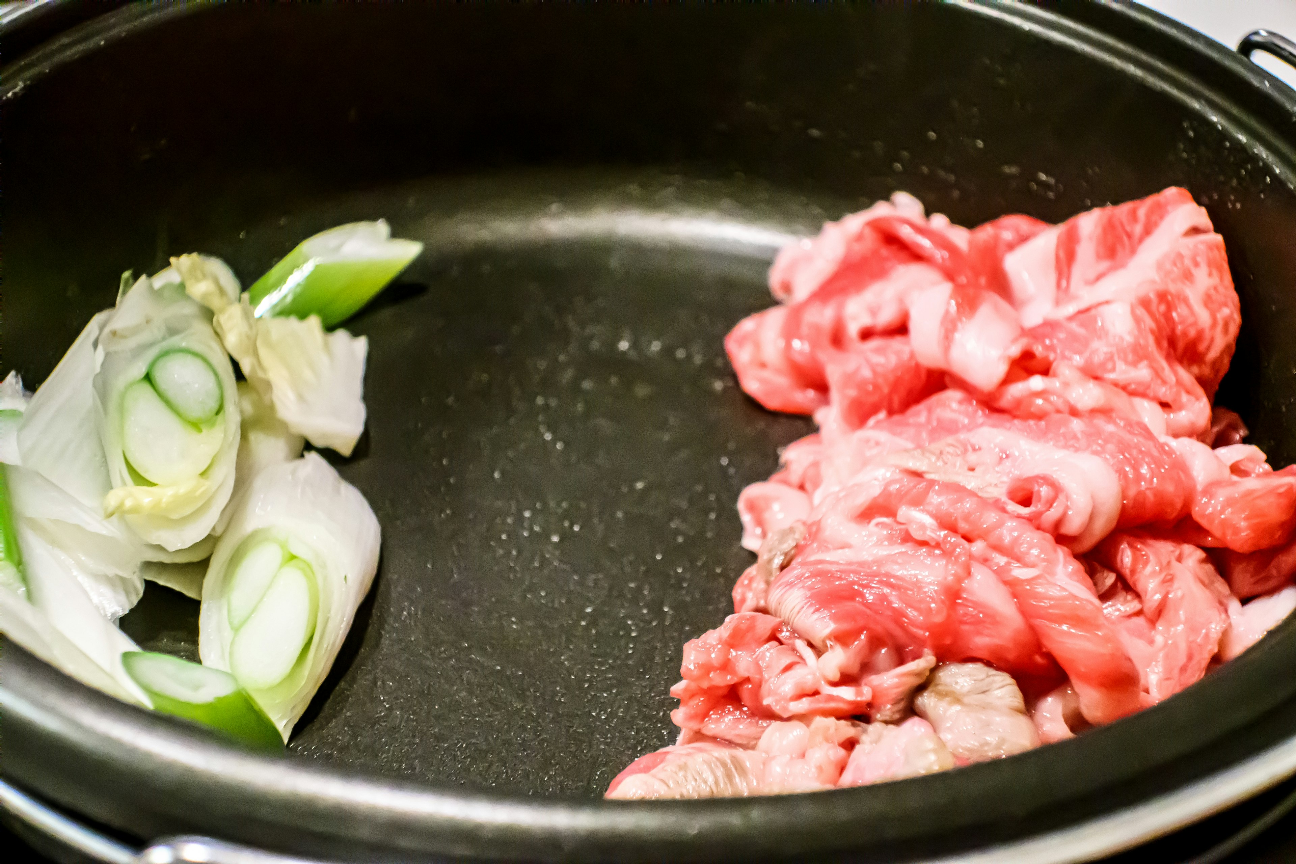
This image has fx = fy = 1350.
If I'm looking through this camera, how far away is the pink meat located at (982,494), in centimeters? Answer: Close to 27.4 cm.
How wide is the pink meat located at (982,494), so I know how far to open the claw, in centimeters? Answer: Looks like 11.8 cm.
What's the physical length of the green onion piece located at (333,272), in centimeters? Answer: close to 4.7 cm
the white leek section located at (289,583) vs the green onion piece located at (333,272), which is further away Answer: The farther one is the green onion piece.
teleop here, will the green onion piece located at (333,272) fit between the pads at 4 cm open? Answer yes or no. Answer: Yes
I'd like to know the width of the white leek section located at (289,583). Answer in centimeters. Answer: Close to 3.3 cm.
